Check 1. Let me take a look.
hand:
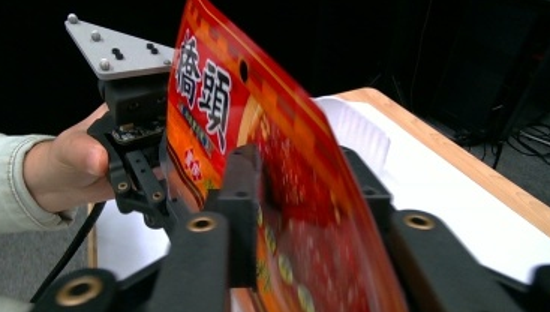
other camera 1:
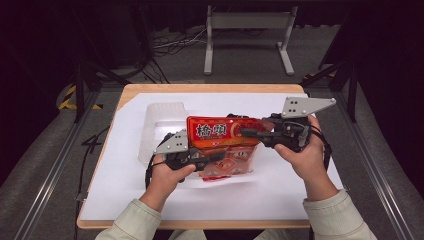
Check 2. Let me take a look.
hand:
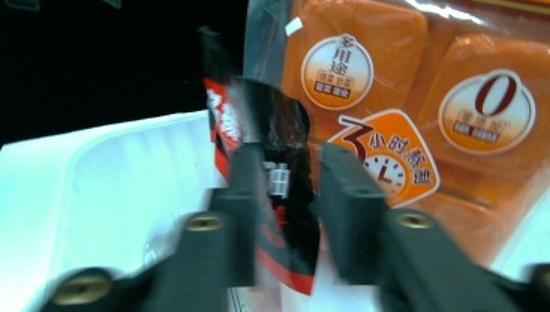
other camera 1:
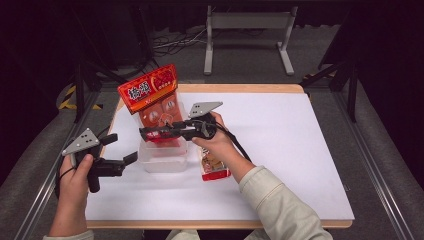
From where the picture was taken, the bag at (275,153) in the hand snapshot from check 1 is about 93 millimetres away.
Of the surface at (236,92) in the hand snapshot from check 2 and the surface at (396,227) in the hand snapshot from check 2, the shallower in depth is the surface at (396,227) in the hand snapshot from check 2.
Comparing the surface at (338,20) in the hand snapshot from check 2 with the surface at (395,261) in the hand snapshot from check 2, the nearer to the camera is the surface at (395,261) in the hand snapshot from check 2.
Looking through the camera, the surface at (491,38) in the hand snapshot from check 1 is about 1404 millimetres away.
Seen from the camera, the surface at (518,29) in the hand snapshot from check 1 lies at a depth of 1325 millimetres.
